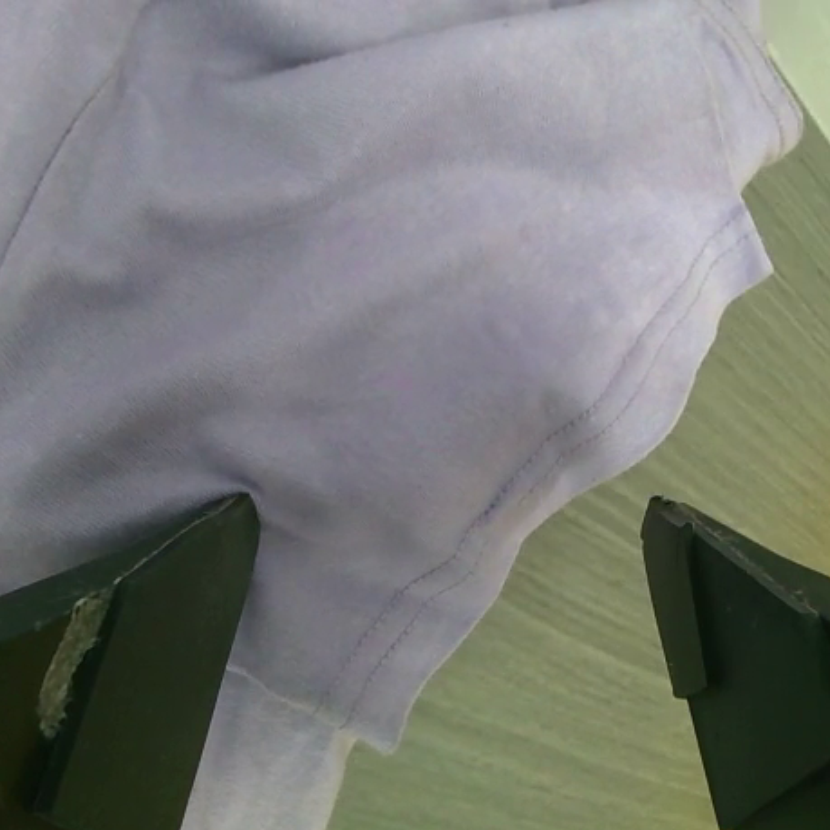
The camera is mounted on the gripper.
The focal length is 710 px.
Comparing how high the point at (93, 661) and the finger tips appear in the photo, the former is lower.
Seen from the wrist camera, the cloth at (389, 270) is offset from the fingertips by 1.2cm to the left.
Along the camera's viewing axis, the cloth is 14.9cm out.
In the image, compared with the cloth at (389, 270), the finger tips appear lower.
